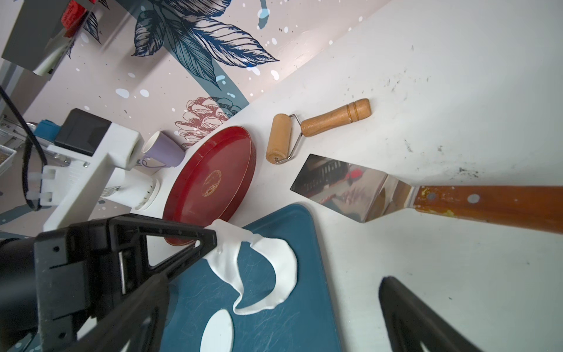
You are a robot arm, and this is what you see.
Horizontal side of the blue tray seen at (298, 326) where the fingertips appear: left
Vertical direction in the photo, the handle seen at (354, 111) to the red plate seen at (212, 184): down.
Vertical direction in the photo, the red plate seen at (212, 184) to the blue tray seen at (298, 326): down.
